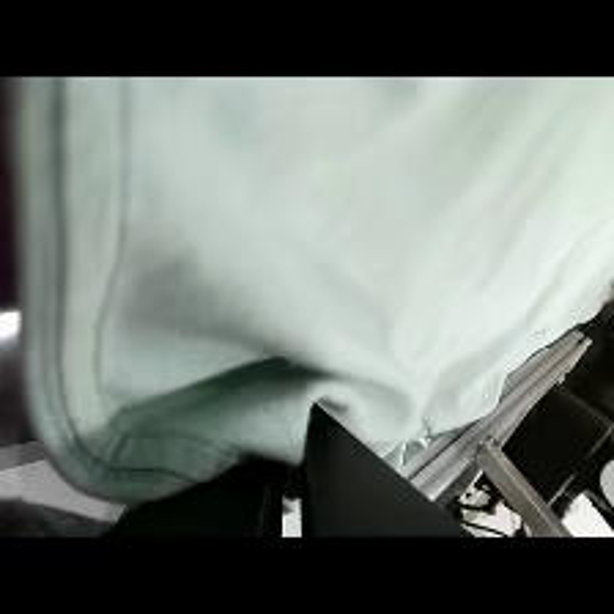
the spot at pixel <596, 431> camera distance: 672 mm.
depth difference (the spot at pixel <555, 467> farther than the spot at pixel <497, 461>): 122 mm.
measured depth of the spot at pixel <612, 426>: 672 mm.
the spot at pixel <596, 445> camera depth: 664 mm.
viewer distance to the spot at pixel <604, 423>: 674 mm.
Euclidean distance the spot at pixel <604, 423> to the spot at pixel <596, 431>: 13 mm.
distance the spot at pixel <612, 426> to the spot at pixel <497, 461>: 195 mm.
